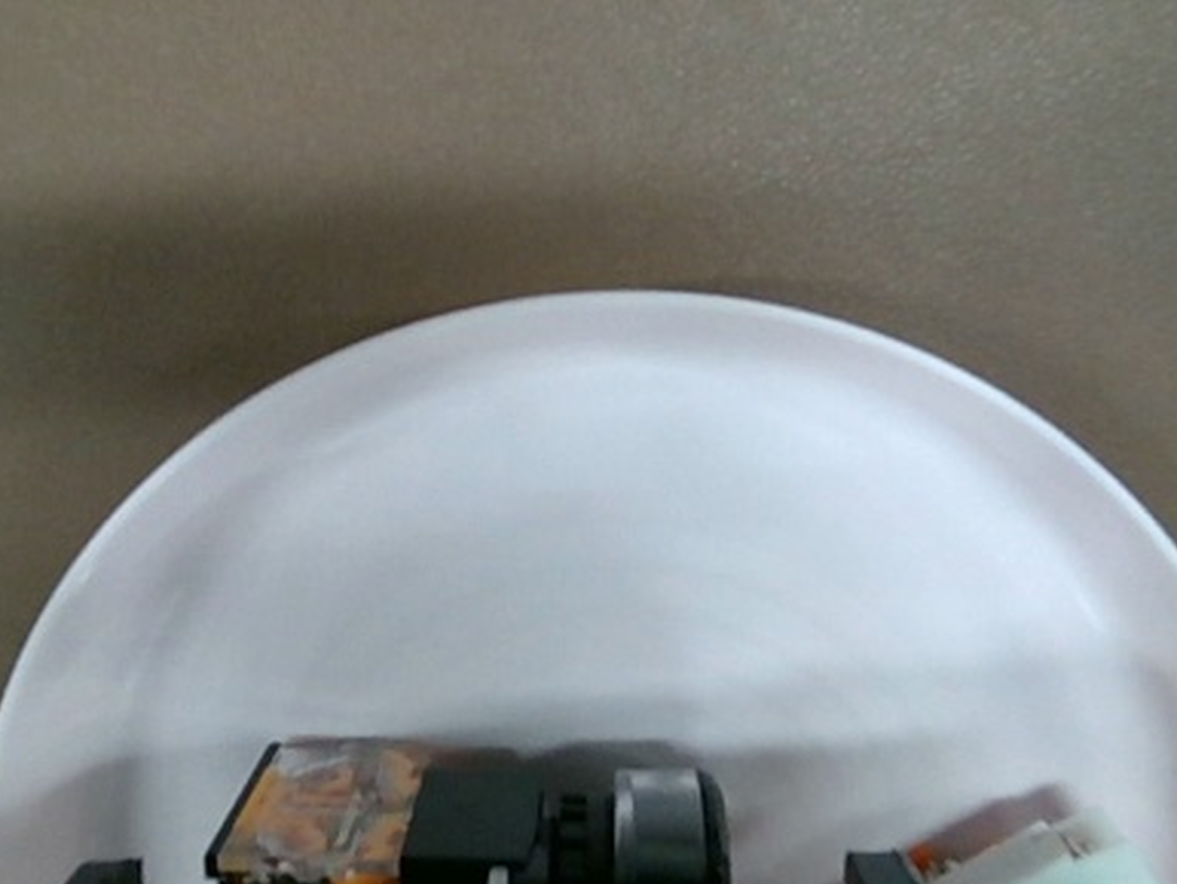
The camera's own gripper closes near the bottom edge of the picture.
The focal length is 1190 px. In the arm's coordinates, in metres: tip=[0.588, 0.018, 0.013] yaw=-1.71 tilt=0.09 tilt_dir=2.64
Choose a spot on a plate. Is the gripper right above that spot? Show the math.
Plate: at (744, 539)
Where the gripper would land: (494, 876)
Error right in the picture: about 0.035 m
Error up in the picture: about 0.044 m
Picture right, in the arm's axes = (cos(yaw), sin(yaw)) = (cos(-1.71), sin(-1.71)) = (-0.139, -0.990)
Picture up, in the arm's axes = (-sin(yaw), cos(yaw)) = (0.990, -0.139)
Move = error right * picture right + error up * picture up = 0.035 * (-0.139, -0.990) + 0.044 * (0.990, -0.139) = (0.039, -0.041) m
Target = tip + move = (0.588, 0.018) + (0.039, -0.041) = (0.627, -0.023) m
Distance to move = sqrt(0.039^2 + (-0.041)^2) = 0.057 m
Lined up (within 0.02 m)? 0.057 >= 0.02, so no
